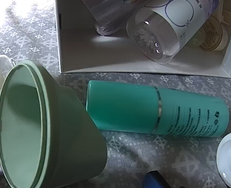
I wonder if the surface at [39, 49] is further away from the camera than the surface at [208, 155].
yes
How far does the surface at [193, 166] lie from the point of view of this shot?
Roughly 148 mm.
depth of the surface at [205, 75]
The camera is 244 mm from the surface at [205, 75].
